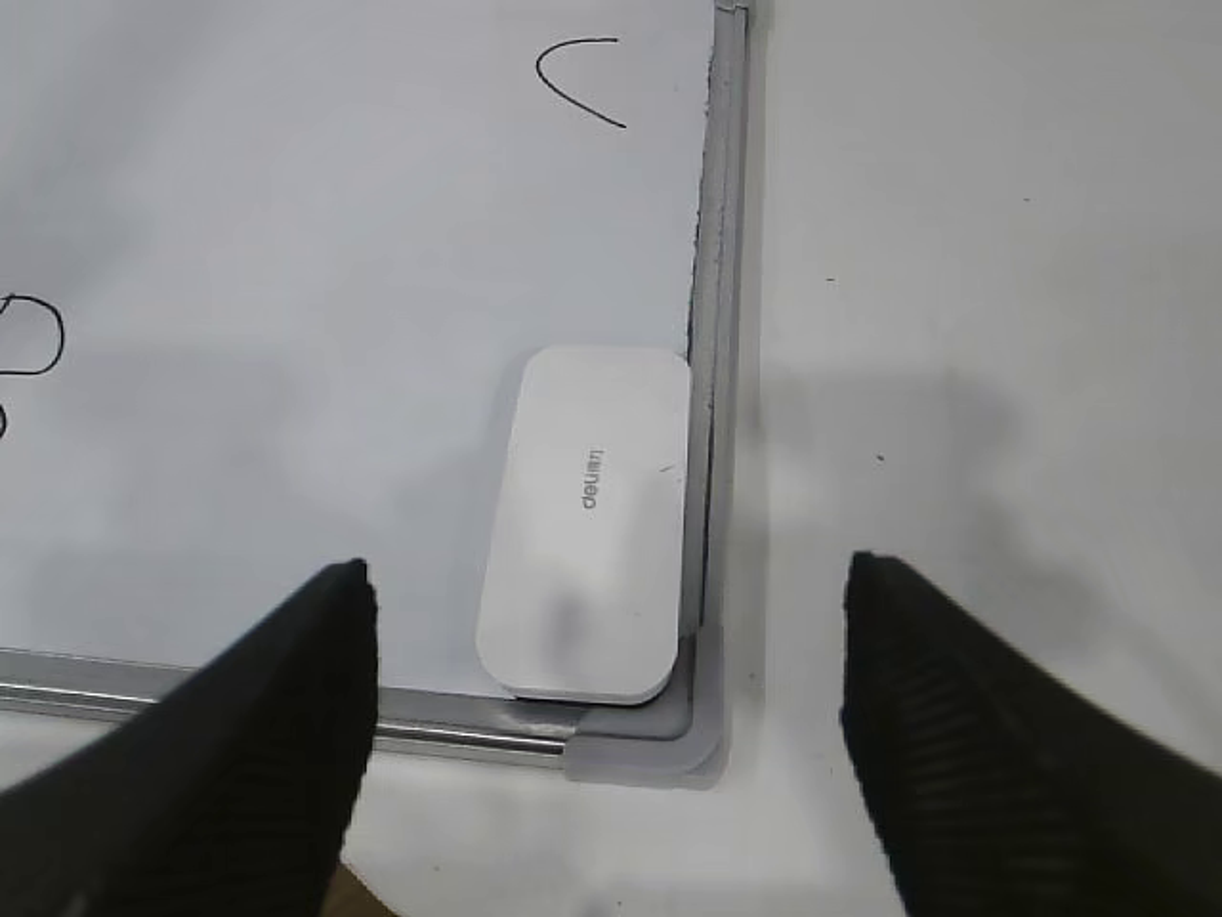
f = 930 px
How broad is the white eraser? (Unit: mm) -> 63mm.
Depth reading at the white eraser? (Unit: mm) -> 310mm.
